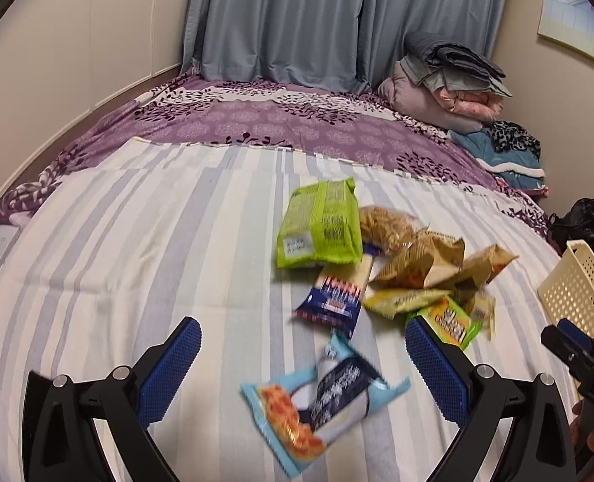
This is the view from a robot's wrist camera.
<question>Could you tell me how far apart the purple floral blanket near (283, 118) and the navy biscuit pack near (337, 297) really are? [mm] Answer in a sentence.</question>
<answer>Going straight from the purple floral blanket near (283, 118) to the navy biscuit pack near (337, 297) covers 732 mm.</answer>
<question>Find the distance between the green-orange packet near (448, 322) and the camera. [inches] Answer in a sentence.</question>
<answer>The green-orange packet near (448, 322) appears at a camera distance of 8.1 in.</answer>
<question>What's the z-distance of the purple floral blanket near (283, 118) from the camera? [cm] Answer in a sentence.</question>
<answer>From the viewpoint of this photo, the purple floral blanket near (283, 118) is 78.0 cm away.</answer>
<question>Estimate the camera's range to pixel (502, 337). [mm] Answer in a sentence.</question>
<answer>The distance between the lens and pixel (502, 337) is 219 mm.</answer>
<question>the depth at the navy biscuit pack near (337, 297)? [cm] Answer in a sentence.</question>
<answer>In camera coordinates, the navy biscuit pack near (337, 297) has a depth of 21.7 cm.</answer>
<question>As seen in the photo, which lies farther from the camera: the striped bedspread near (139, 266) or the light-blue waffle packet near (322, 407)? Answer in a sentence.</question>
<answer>Comparing the light-blue waffle packet near (322, 407) and the striped bedspread near (139, 266), the more distant object is the striped bedspread.</answer>
